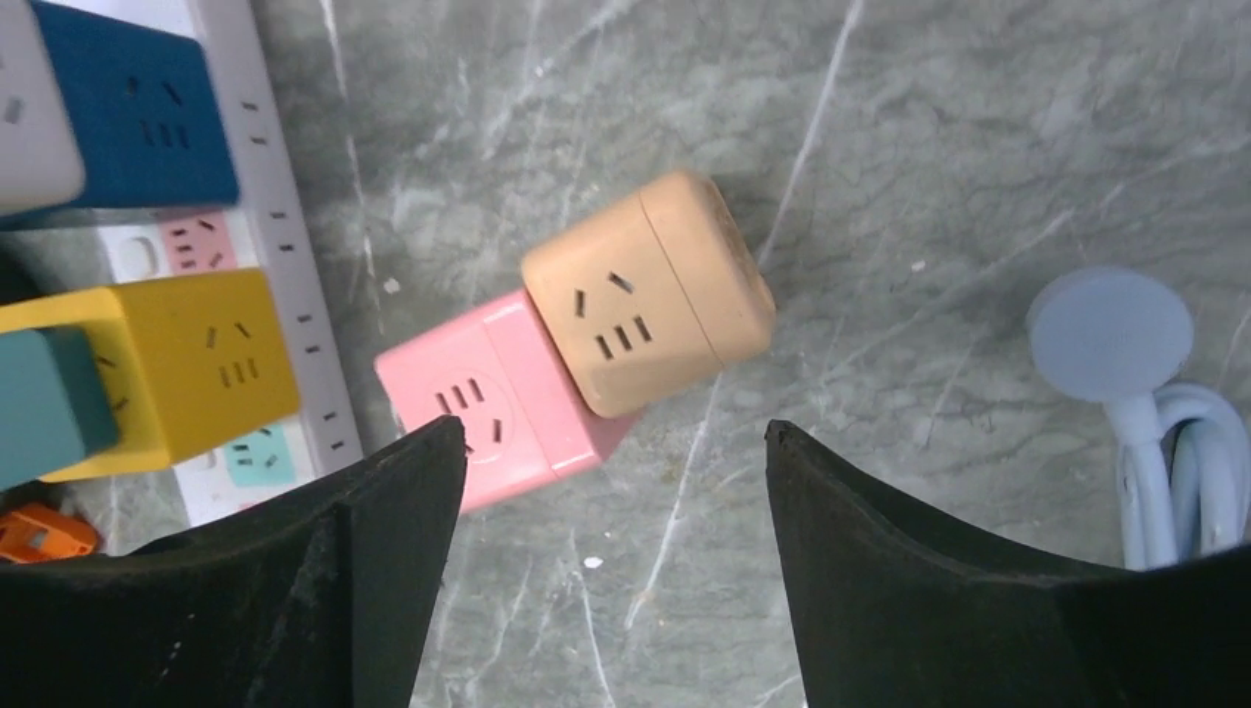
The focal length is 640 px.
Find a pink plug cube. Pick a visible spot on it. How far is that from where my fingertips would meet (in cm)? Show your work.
Where the fingertips would meet: pixel (612, 431), depth: about 14.9 cm
Pink plug cube: pixel (480, 372), depth: about 19.6 cm
Forward = object depth - fingertip depth = 19.6 - 14.9 = 4.7 cm
Right of the fingertips: about -4.2 cm
Down from the fingertips: about -1.2 cm
Distance = sqrt(forward^2 + right^2 + down^2) = sqrt(4.7^2 + (-4.2)^2 + (-1.2)^2) = 6.4 cm
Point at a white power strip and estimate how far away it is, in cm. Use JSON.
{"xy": [272, 244], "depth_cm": 24.8}
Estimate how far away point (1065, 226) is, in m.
0.199
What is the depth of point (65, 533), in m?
0.337
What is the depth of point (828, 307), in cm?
22.3
